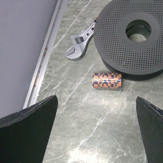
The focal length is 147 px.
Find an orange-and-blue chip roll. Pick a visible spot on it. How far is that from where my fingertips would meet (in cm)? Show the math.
Where the fingertips would meet: at (96, 99), depth ~ 14.9 cm
Orange-and-blue chip roll: at (107, 81), depth ~ 33.6 cm
Forward = object depth - fingertip depth = 33.6 - 14.9 = 18.7 cm
Right of the fingertips ~ 1.7 cm
Down from the fingertips ~ -2.0 cm
Straight-line distance = sqrt(forward**2 + right**2 + down**2) = sqrt(18.7**2 + 1.7**2 + (-2.0)**2) = 18.9 cm
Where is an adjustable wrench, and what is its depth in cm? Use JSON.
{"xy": [79, 44], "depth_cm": 39.4}
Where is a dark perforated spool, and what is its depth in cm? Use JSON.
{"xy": [140, 37], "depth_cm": 38.2}
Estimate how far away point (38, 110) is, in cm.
10.4
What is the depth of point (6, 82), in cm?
36.7
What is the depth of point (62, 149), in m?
0.361
